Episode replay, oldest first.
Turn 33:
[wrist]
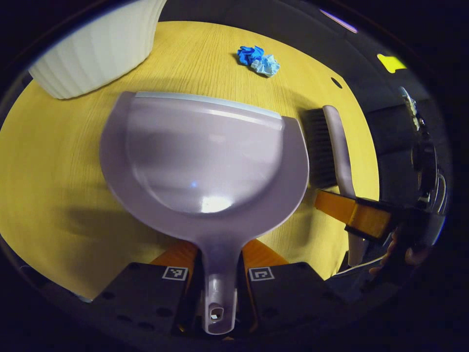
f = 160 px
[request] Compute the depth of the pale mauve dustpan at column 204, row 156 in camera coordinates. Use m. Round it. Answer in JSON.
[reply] {"result_m": 0.14}
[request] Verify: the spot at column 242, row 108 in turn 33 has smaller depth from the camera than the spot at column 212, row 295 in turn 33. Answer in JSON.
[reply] {"result": false}
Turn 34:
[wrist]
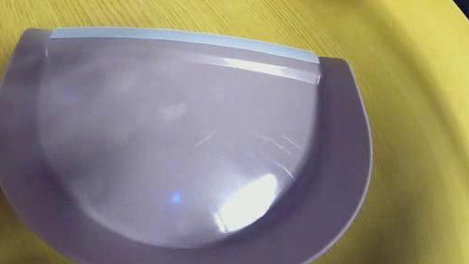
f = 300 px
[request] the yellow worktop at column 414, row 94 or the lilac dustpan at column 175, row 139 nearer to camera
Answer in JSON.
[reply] {"result": "lilac dustpan"}
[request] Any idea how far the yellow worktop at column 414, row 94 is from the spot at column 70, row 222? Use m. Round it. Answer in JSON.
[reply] {"result_m": 0.28}
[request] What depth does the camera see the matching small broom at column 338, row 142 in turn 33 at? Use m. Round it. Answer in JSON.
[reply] {"result_m": 0.16}
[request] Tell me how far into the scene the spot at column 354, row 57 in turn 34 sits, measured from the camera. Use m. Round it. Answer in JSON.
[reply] {"result_m": 0.21}
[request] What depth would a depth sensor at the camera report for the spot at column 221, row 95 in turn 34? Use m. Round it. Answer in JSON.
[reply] {"result_m": 0.16}
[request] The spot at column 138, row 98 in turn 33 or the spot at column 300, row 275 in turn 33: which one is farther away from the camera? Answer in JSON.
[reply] {"result": "spot at column 138, row 98 in turn 33"}
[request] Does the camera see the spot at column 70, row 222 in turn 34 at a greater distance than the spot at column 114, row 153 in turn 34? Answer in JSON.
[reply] {"result": false}
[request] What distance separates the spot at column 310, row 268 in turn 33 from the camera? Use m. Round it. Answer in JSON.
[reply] {"result_m": 0.07}
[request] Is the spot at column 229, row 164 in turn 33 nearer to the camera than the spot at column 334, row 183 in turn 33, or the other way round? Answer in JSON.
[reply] {"result": "spot at column 229, row 164 in turn 33"}
